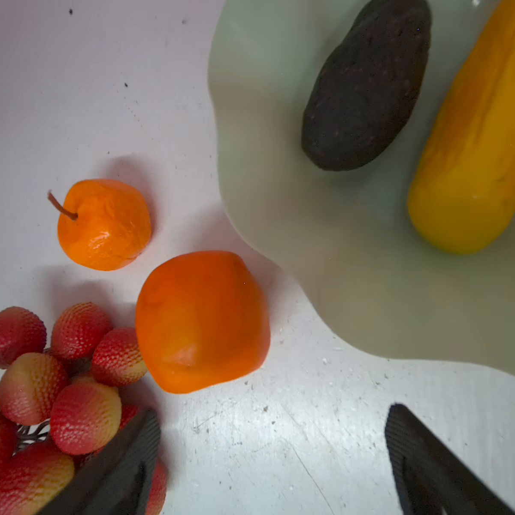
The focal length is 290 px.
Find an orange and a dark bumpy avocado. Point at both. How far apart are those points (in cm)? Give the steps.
Orange: at (203, 322), depth ~ 13.6 cm
Dark bumpy avocado: at (368, 83), depth ~ 13.2 cm
Gap in the image plane ~ 12.9 cm
Depth gap = 13.6 - 13.2 = 0.4 cm
Distance = sqrt(gap in the image plane**2 + depth gap**2) = sqrt(12.9**2 + 0.4**2) = 12.9 cm
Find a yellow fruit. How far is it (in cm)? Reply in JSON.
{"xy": [512, 93], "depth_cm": 11.9}
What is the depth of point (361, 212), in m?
0.171
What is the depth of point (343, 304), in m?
0.131
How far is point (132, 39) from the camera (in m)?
0.222
